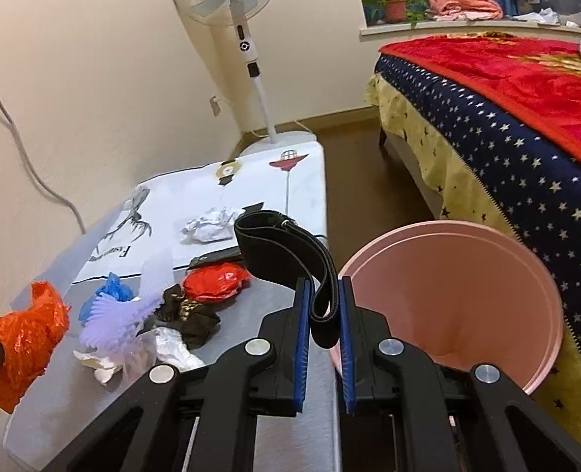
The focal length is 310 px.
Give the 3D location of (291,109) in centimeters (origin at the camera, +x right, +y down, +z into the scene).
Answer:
(-0.5, -67.4, 158.2)

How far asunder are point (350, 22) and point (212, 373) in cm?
165.1

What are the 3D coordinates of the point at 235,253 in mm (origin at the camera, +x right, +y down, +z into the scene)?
(-70, 22, 396)

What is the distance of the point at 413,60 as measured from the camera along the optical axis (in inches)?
24.69

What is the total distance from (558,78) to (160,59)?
1101mm

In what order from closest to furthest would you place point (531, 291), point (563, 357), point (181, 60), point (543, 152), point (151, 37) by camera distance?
point (563, 357)
point (543, 152)
point (531, 291)
point (151, 37)
point (181, 60)

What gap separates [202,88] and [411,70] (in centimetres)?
93.9

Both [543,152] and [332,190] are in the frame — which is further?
[332,190]

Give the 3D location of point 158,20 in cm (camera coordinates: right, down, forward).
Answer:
(-49.8, -74.8, 84.9)

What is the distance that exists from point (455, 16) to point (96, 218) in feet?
5.991

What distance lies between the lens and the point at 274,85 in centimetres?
149.6

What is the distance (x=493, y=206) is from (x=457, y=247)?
7.5 centimetres

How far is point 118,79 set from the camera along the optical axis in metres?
0.666

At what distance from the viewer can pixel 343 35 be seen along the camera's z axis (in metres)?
1.320

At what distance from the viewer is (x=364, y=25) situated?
1.278 meters

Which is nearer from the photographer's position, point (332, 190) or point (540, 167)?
point (540, 167)

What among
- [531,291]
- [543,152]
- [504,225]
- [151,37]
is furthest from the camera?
[151,37]

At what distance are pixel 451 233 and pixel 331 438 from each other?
0.913ft

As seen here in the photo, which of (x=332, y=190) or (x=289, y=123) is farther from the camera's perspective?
(x=289, y=123)

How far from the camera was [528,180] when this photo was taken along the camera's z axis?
0.255 meters

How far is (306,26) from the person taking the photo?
1293 mm

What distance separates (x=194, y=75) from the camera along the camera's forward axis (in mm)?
1141

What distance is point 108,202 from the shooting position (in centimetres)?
62.9
